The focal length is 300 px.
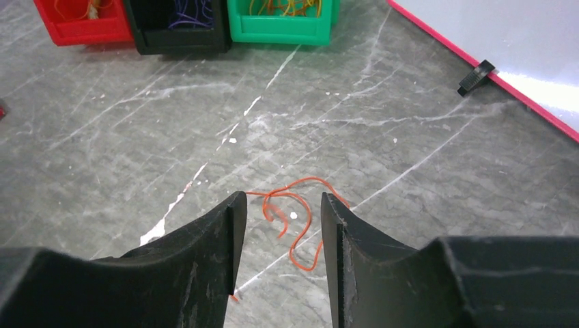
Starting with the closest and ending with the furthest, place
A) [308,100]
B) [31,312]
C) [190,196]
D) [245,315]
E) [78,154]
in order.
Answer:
[31,312] < [245,315] < [190,196] < [308,100] < [78,154]

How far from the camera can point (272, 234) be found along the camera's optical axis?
0.29 metres

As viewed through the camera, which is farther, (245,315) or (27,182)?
(27,182)

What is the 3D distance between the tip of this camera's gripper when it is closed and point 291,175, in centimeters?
16.4

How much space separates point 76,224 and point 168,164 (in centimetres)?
12.3

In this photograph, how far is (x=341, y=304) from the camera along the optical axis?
0.09m

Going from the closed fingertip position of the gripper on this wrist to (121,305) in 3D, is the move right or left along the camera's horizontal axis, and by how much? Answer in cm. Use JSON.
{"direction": "left", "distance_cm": 2.3}

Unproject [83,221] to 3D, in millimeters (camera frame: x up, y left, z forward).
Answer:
(-66, 239, 332)

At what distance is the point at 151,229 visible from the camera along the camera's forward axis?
31.5cm

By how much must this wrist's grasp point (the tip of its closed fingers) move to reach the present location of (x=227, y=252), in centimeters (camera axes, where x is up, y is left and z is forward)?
(-1.4, 1.9, -4.0)

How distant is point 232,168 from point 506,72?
29.2 centimetres

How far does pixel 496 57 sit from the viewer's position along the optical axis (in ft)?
0.94

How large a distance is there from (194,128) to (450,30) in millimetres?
307

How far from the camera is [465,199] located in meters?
0.28

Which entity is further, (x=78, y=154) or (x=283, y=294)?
(x=78, y=154)

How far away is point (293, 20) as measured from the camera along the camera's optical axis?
0.33 meters

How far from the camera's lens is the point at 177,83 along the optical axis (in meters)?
0.38

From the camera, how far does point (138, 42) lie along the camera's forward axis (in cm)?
36.6

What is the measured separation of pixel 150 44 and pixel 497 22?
38.9 cm

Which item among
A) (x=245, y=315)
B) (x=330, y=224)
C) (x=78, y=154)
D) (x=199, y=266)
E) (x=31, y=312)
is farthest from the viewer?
(x=78, y=154)

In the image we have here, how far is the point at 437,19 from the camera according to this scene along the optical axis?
12.72 inches

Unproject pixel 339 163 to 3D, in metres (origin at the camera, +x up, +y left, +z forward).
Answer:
(-0.001, -0.046, 0.311)

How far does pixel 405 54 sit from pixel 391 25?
1.85 inches

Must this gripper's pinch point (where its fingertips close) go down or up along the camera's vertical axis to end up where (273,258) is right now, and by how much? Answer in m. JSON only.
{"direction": "down", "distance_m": 0.074}

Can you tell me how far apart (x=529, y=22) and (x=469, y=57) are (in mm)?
53

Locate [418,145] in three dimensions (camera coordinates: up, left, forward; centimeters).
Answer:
(1.7, -12.8, 30.4)

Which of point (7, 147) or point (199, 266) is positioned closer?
point (199, 266)
